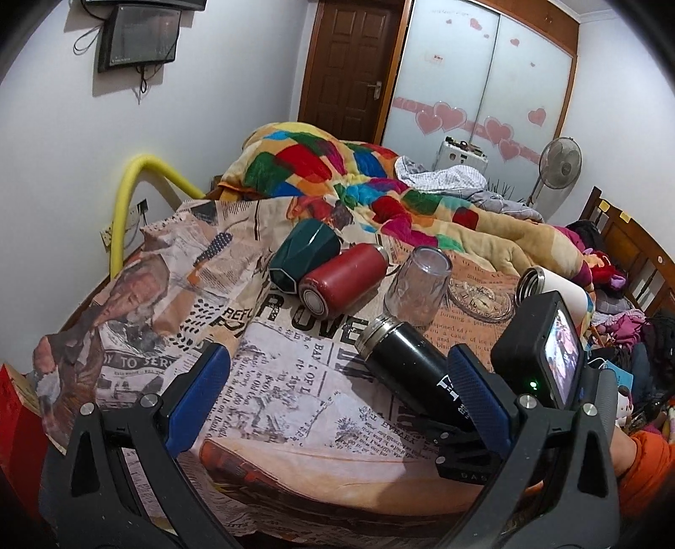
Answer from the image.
From the camera's viewpoint, the farther of point x=389, y=486 and point x=161, y=368 is point x=161, y=368.
Depth-wise, point x=399, y=226 exceeds point x=369, y=465 by 0.443 metres.
By my estimate, point x=356, y=271 is 0.309 metres from the camera.
Point x=149, y=290 has a depth from the camera of 0.348 metres.
The distance from the camera to point x=419, y=481 is 0.177 metres.
As the crow flies, point x=389, y=486 to point x=369, y=465 is 0.030 metres.
